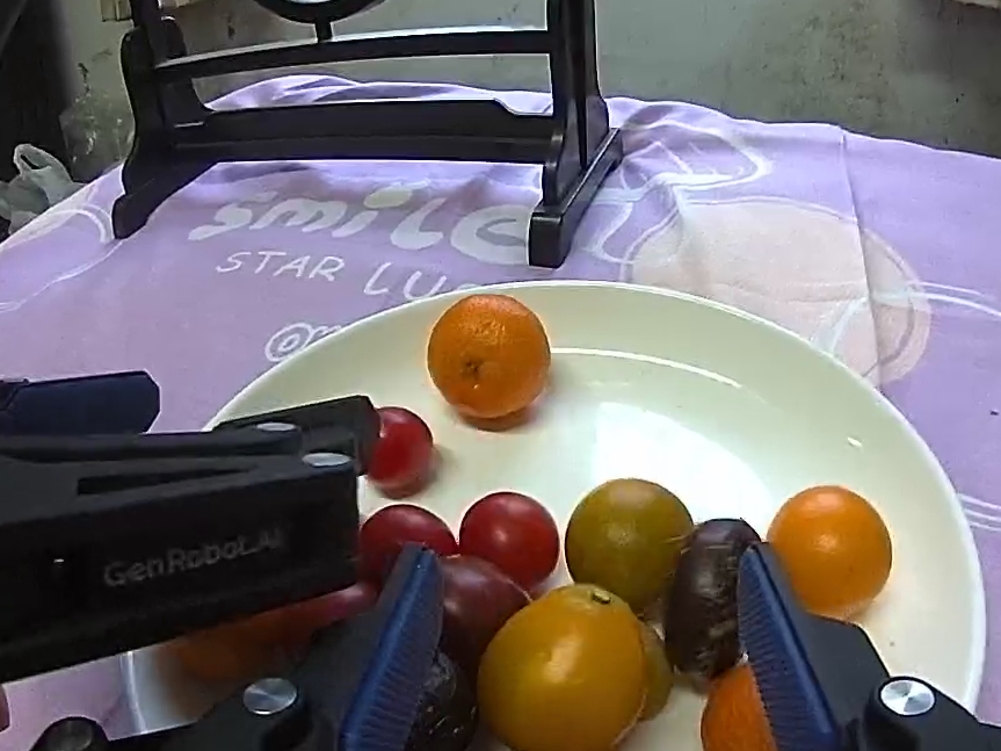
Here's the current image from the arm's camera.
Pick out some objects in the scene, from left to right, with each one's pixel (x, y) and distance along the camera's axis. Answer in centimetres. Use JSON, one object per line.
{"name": "orange fruit", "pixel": [233, 651], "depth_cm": 16.6}
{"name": "orange fruit", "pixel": [488, 355], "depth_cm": 24.8}
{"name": "red cherry tomato", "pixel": [510, 531], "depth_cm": 20.0}
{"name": "orange fruit", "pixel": [834, 549], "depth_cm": 18.5}

